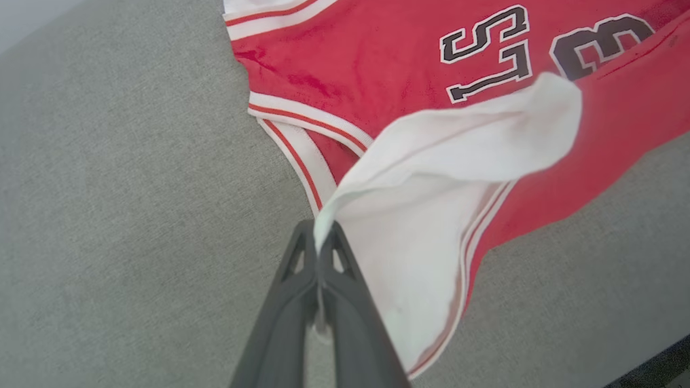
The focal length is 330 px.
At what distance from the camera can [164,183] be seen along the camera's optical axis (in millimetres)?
247

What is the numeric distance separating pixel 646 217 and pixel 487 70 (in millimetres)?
147

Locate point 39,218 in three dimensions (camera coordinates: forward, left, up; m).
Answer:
(0.254, 0.251, -0.021)

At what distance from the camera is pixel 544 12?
24.1cm

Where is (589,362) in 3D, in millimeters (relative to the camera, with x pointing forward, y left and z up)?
(228, -159, -110)

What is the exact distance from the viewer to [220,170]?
0.244m

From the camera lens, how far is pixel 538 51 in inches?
9.32

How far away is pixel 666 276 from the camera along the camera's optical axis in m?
0.231

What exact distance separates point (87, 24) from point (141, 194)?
0.194 metres

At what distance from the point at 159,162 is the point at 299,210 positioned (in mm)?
119

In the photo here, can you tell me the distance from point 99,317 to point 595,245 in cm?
35.2

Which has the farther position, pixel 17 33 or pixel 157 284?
pixel 17 33

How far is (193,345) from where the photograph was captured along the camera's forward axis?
0.749 ft

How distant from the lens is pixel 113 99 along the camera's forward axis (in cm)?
26.5

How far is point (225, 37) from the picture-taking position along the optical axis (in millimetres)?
263

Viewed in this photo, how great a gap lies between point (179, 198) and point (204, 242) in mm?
40

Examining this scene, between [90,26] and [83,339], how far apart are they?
28.0 centimetres

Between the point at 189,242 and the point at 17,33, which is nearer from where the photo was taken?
the point at 189,242

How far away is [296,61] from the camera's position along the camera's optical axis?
238 mm

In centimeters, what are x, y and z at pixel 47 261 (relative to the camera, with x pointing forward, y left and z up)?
(24.7, 23.4, -5.4)
